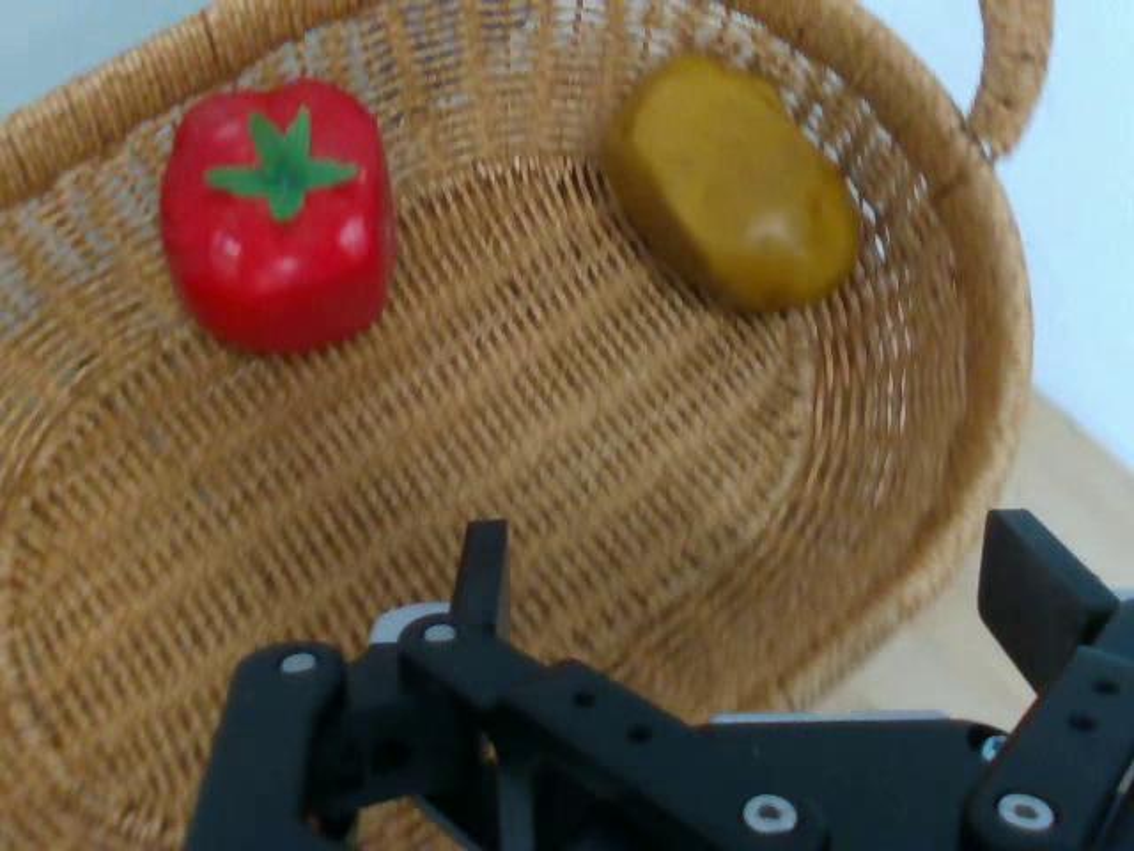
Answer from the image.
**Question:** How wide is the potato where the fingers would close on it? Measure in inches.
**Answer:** 2.5

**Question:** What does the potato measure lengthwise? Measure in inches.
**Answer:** 3.5

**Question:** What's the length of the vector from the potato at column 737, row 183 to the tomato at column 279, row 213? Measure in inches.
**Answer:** 5.4

